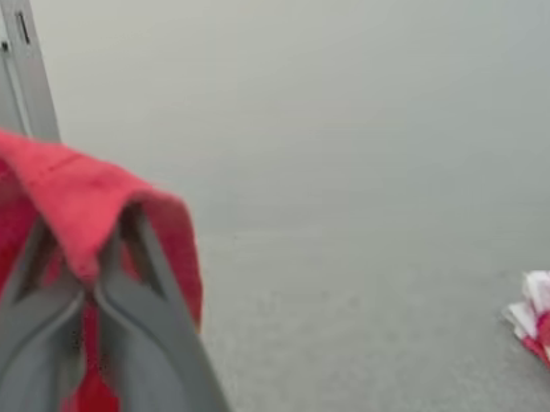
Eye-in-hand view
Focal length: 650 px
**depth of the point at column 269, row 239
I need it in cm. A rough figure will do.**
About 46cm.

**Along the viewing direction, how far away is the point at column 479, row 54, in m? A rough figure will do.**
The depth is 0.74m.

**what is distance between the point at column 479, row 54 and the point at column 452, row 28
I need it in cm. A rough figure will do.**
About 4cm, straight-line.

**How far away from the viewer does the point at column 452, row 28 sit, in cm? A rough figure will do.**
It's 72cm away.

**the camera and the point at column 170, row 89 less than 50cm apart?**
no

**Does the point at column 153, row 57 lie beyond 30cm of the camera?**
yes

